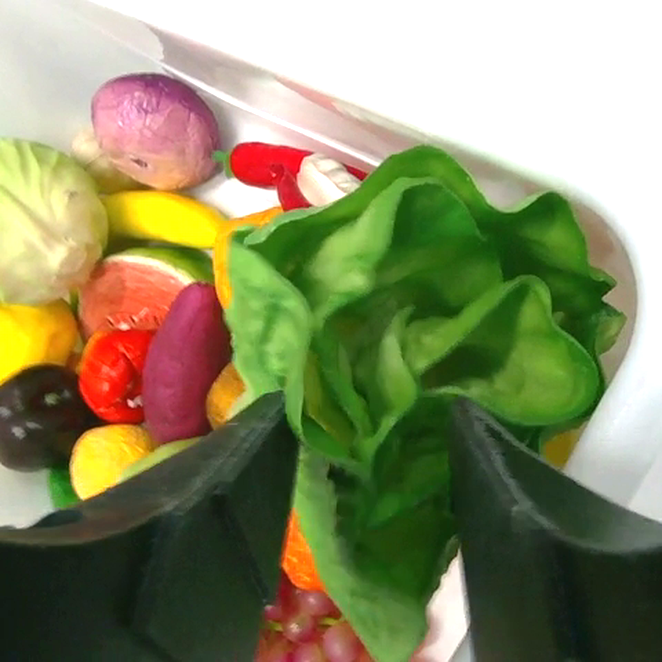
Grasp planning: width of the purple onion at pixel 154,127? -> 7.0 cm.
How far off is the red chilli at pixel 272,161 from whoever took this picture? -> 32.8 cm.
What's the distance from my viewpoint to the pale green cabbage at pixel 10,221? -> 31.1 cm.
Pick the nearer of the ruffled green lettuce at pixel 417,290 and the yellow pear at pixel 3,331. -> The ruffled green lettuce.
